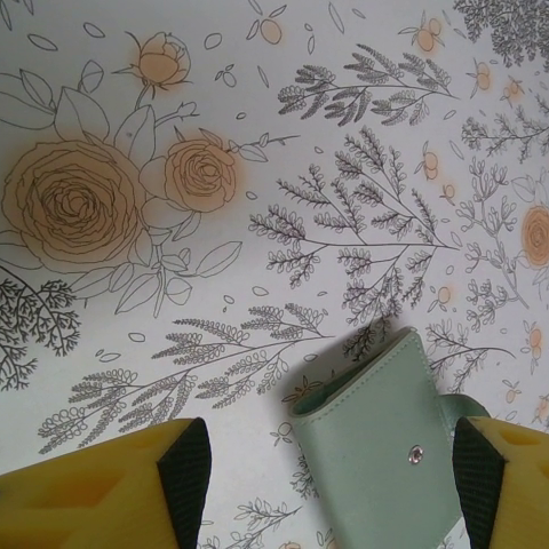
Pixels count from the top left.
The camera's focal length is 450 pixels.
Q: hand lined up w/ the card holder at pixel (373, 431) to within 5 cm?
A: no
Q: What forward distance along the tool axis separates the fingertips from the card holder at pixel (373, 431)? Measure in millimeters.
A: approximately 71 mm
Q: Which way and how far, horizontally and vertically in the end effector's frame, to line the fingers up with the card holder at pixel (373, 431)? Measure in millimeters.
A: right by 19 mm, down by 70 mm
